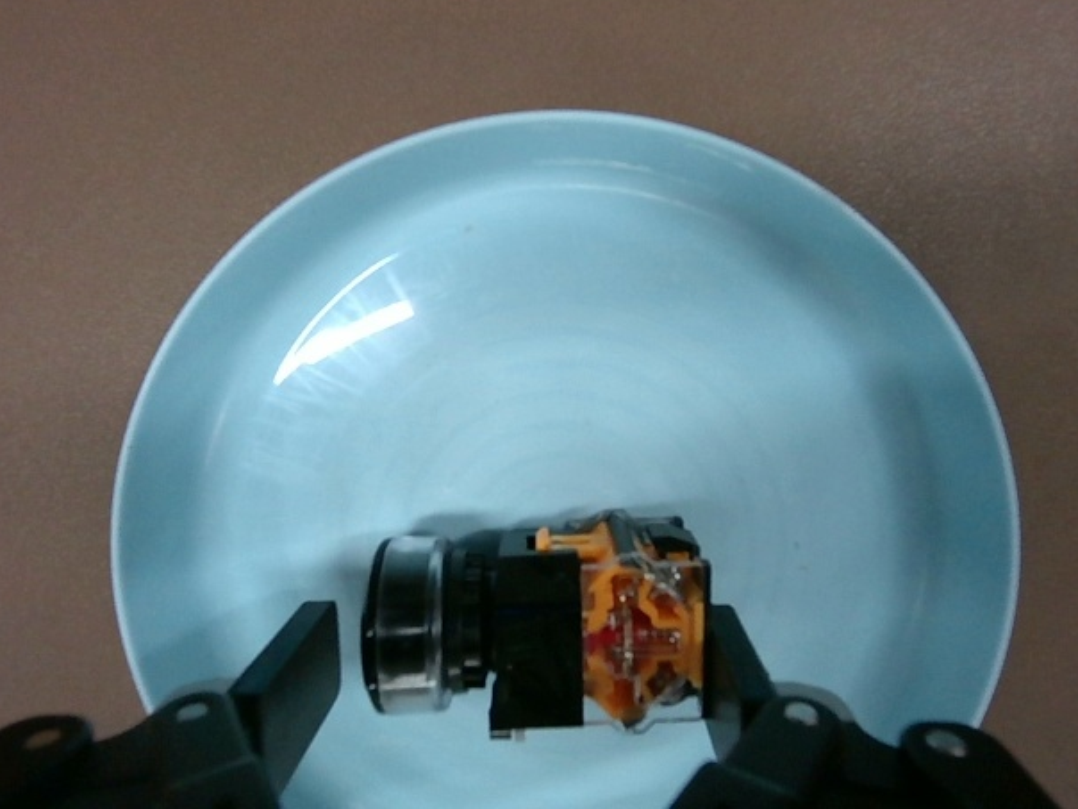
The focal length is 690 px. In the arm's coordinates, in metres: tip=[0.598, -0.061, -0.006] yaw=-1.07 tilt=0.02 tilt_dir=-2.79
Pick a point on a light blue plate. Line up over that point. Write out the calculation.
Light blue plate: at (532, 316)
Spot straight below the gripper: (517, 649)
Gap right in the picture ≈ 0.006 m
Gap up in the picture ≈ 0.079 m
Picture right, in the arm's axes = (cos(yaw), sin(yaw)) = (cos(-1.07), sin(-1.07)) = (0.480, -0.877)
Picture up, in the arm's axes = (-sin(yaw), cos(yaw)) = (0.877, 0.480)
Move = gap right · picture right + gap up · picture up = 0.006 · (0.480, -0.877) + 0.079 · (0.877, 0.480) = (0.072, 0.033) m
New position = tip + move = (0.598, -0.061) + (0.072, 0.033) = (0.670, -0.028) m
Length of the move = √(0.072² + 0.033²) = 0.079 m
Lined up already (within 0.02 m)? 0.079 ≥ 0.02, so no
